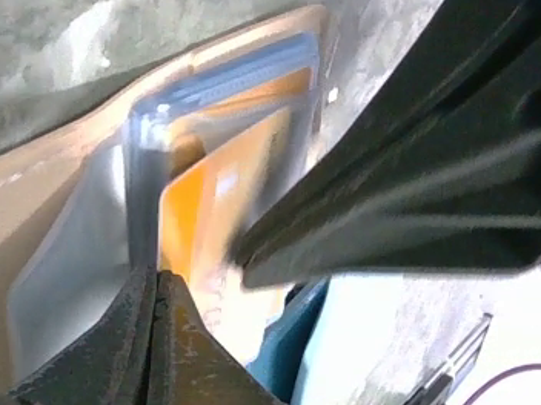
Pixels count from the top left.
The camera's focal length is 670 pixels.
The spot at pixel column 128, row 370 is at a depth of 0.087 m.
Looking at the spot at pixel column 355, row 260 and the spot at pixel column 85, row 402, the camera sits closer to the spot at pixel column 85, row 402.
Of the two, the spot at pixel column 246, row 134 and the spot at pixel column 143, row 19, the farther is the spot at pixel column 246, row 134.
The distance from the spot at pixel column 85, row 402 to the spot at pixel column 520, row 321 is 0.849 m.
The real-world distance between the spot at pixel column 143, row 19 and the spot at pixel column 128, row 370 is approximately 0.080 m.
